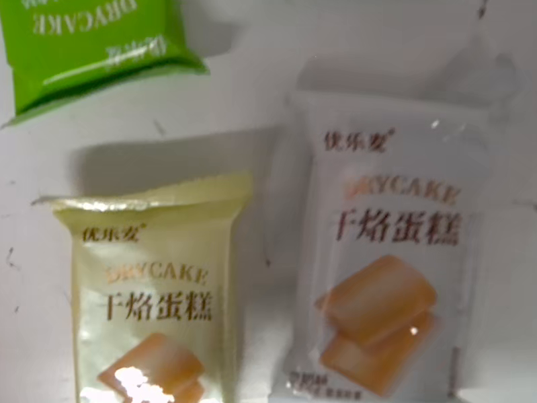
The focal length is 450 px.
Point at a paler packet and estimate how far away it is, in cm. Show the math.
Pixel: (152, 301)
Endpoints: (73, 328), (236, 329)
Size in the image = √((236 - 73)² + (329 - 328)²) = 163 px
Actual size ≈ 4.4 cm
Depth = focal length × actual size / size in the image = 450 × 4.4 / 163 = 12.1 cm
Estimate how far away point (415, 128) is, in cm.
10.5
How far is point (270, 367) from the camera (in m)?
0.135
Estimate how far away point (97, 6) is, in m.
0.107
